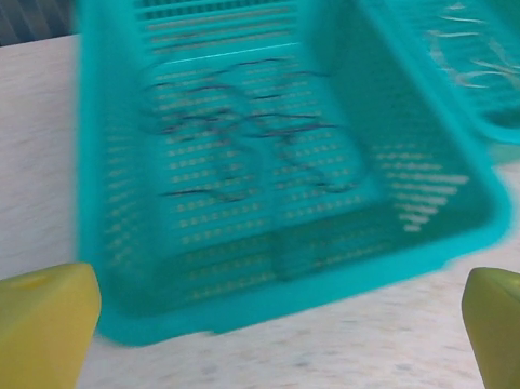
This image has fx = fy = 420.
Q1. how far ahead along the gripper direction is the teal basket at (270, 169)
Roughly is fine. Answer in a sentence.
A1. That'd be 27 centimetres.

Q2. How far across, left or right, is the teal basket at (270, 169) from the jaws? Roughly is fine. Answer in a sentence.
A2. It comes to 1 centimetre left.

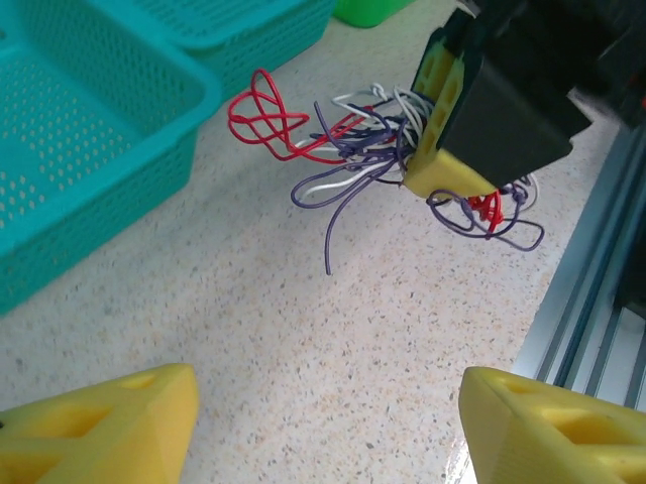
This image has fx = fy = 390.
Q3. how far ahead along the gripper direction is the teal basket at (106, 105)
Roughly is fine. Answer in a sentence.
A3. That'd be 35 centimetres.

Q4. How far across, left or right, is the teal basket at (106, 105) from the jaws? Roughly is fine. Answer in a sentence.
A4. It comes to 23 centimetres left.

